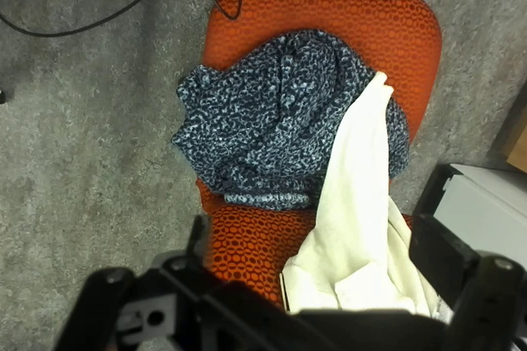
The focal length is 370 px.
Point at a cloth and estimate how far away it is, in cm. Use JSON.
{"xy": [265, 108], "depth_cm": 65.2}
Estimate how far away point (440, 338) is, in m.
0.083
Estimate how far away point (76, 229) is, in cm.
146.5
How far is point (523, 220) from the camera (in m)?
1.141
